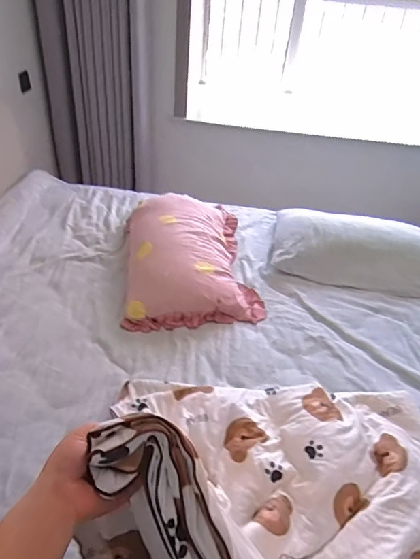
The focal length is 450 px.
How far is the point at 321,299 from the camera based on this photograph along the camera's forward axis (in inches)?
61.15

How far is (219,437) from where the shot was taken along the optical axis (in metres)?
1.045

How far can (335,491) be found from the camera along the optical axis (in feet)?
3.026

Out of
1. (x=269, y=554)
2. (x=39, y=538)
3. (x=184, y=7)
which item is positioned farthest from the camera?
(x=184, y=7)

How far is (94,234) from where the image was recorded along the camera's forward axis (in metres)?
1.796

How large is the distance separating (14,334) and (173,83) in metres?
1.808

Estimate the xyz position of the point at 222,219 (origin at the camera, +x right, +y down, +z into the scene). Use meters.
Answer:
(0.052, -0.251, 1.913)

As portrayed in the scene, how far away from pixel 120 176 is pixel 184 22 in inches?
35.62

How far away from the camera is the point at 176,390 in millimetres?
1148

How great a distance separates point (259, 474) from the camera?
96.3 cm

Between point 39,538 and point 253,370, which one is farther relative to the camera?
point 253,370

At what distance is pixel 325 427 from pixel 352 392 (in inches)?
8.92

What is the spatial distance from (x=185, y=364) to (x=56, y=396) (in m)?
0.355

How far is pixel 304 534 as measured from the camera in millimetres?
877

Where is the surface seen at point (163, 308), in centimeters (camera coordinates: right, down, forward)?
(-15.0, 9.3, 142.8)

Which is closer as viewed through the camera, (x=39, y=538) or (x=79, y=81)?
(x=39, y=538)

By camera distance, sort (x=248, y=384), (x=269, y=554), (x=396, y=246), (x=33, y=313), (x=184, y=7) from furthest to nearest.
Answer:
(x=184, y=7), (x=396, y=246), (x=33, y=313), (x=248, y=384), (x=269, y=554)

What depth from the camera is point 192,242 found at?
61.32 inches

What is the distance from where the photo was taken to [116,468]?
1.504ft

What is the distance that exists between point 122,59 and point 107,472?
7.726 feet

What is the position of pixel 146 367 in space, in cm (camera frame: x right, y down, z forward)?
(-17.9, 24.6, 123.6)

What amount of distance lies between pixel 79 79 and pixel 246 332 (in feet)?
5.977

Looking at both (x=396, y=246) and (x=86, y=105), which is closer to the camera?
(x=396, y=246)
